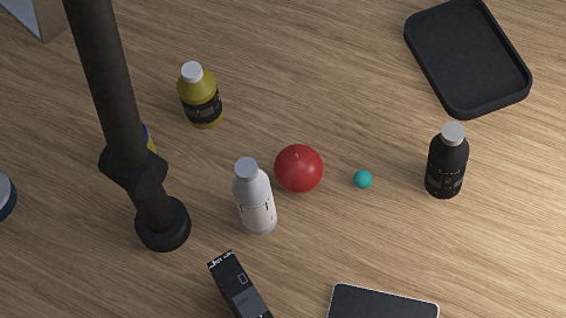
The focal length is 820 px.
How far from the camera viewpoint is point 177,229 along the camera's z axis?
1.14m

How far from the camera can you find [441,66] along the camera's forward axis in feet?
4.18

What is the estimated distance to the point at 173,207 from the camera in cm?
116.1

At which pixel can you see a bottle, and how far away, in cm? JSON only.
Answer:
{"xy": [199, 96], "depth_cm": 118.1}

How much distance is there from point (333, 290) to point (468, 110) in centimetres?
33.7

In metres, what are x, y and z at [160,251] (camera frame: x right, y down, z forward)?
(-0.173, 0.132, 1.161)

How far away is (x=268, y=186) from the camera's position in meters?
1.07

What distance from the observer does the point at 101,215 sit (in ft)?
3.95

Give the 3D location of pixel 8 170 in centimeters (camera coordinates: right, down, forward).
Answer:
(-42.3, 1.7, 125.3)

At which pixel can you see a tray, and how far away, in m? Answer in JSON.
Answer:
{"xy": [467, 57], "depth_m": 1.276}

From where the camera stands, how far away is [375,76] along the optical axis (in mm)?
1277

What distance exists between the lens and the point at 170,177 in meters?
1.22

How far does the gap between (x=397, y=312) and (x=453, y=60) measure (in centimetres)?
41.9

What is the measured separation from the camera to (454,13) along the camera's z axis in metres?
1.32
